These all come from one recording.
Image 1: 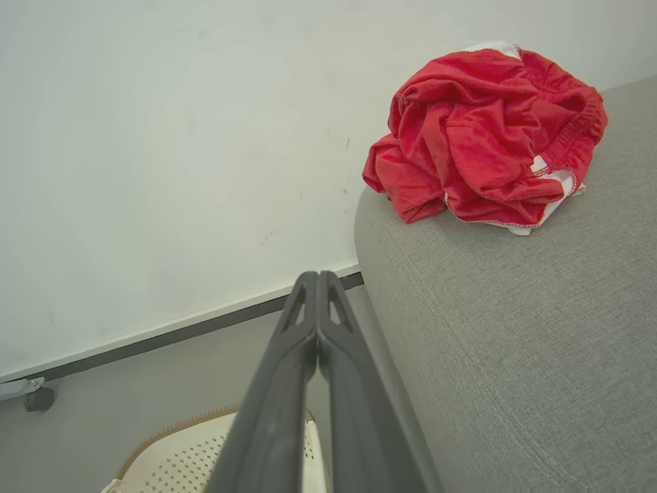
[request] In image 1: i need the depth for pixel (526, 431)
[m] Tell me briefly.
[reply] Approximately 0.198 m.
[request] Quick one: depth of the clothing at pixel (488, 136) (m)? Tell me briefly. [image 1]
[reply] Approximately 0.277 m.
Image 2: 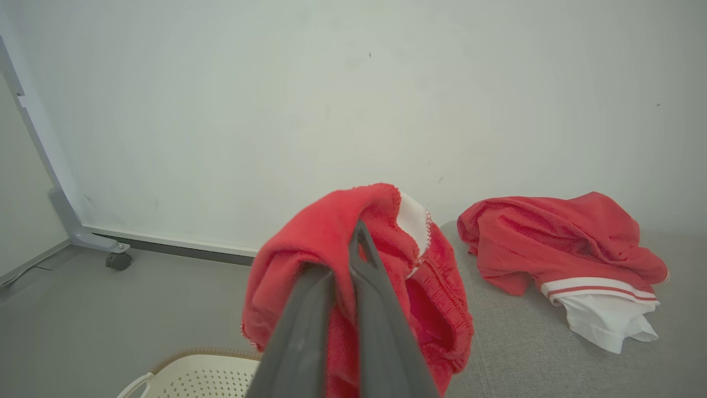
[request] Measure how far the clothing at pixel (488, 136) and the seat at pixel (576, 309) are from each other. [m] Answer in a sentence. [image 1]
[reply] That's roughly 0.150 m.
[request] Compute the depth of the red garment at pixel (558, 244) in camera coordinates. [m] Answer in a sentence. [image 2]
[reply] That's 0.302 m.
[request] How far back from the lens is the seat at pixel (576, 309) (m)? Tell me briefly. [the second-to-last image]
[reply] Somewhere near 0.225 m.
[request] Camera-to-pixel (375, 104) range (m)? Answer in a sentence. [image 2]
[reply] That's 0.566 m.
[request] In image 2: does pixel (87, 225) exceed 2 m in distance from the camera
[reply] no
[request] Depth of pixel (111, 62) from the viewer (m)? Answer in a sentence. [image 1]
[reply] It's roughly 0.562 m from the lens.
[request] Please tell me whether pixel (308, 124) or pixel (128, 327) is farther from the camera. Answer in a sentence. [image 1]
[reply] My answer is pixel (128, 327).
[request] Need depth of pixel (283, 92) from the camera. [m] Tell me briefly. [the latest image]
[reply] Roughly 0.584 m from the viewpoint.
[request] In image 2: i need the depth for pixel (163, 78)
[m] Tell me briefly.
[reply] Maybe 0.610 m.
